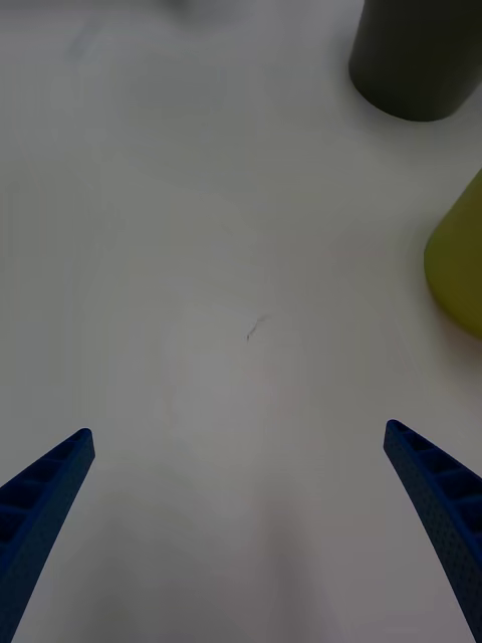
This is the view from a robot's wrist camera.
[request] I'm trying to tell which is farther from the camera, the spot at <290, 265> or the spot at <23, 422>.
A. the spot at <23, 422>
B. the spot at <290, 265>
[reply] B.
[request] I'm trying to tell which is farther from the camera, the spot at <83, 590> or the spot at <452, 361>.
A. the spot at <83, 590>
B. the spot at <452, 361>
[reply] B.
[request] I'm trying to tell which is farther from the camera, the spot at <56, 598> or the spot at <64, 293>.
A. the spot at <64, 293>
B. the spot at <56, 598>
[reply] A.
[request] distance from camera to the spot at <28, 157>?
A. 0.262m
B. 0.609m
C. 0.399m
[reply] C.
[request] Between the spot at <23, 422> and the spot at <28, 157>, what's the distance?
A. 0.269m
B. 0.112m
C. 0.418m
D. 0.174m
[reply] A.
